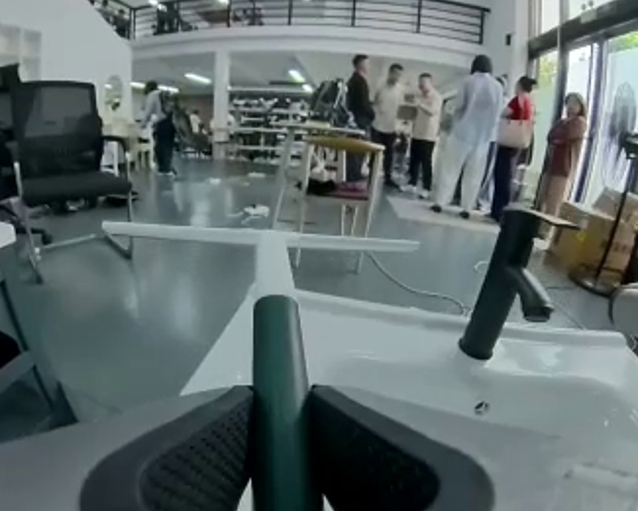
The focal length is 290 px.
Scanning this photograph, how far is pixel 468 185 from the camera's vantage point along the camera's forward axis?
3018 millimetres

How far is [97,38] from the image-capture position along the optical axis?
9.261ft

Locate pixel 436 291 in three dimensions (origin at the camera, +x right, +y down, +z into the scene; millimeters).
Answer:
(619, 193, 1541)

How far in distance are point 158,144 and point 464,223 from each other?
3796 millimetres

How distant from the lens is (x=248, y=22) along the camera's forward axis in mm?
4819

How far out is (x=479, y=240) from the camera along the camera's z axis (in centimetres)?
247.3

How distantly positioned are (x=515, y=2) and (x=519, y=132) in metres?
2.805

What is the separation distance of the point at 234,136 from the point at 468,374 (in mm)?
6020

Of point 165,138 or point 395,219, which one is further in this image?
point 165,138

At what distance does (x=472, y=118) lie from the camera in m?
2.677

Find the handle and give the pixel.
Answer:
[281,480]

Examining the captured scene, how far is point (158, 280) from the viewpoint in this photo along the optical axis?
130.9 cm

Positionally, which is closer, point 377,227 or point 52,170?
point 52,170

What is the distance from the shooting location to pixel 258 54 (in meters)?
4.824

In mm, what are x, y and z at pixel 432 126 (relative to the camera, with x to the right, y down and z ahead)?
(1535, -1679, 3680)

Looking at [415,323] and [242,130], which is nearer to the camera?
[415,323]

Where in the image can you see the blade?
(258, 236)

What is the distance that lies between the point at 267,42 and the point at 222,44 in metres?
0.876

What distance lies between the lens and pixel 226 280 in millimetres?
1405
